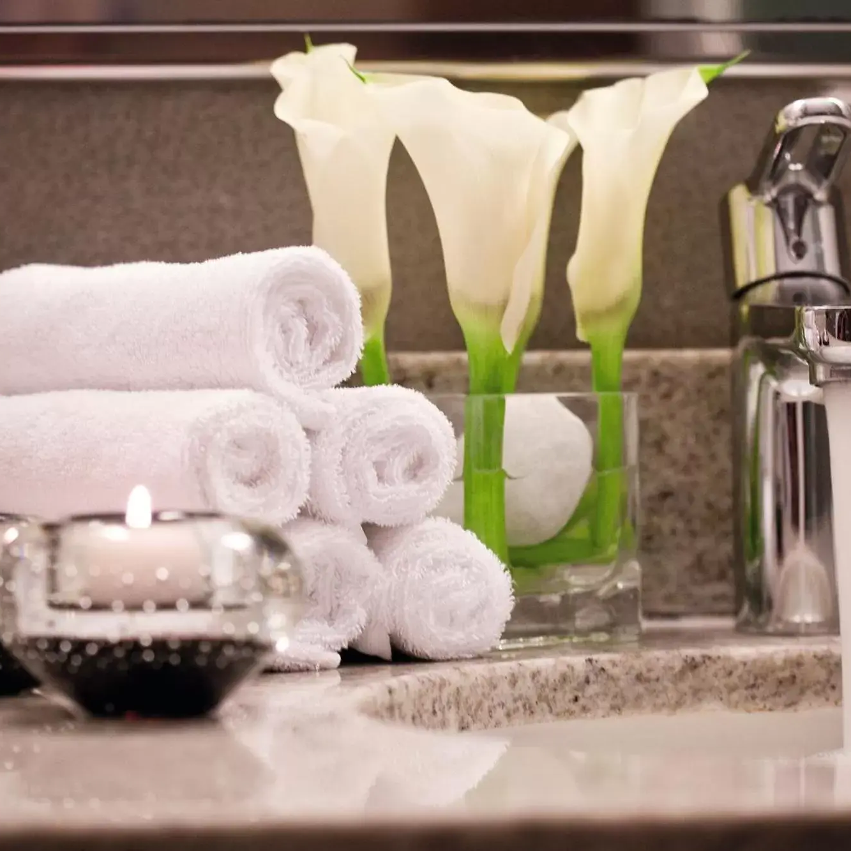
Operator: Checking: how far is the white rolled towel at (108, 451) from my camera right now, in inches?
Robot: approximately 29.6 in
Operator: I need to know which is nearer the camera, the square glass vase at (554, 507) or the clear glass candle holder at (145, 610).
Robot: the clear glass candle holder
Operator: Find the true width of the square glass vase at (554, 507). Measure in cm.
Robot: approximately 8.5 cm
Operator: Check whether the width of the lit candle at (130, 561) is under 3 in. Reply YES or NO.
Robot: YES
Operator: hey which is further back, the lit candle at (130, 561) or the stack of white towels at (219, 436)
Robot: the stack of white towels
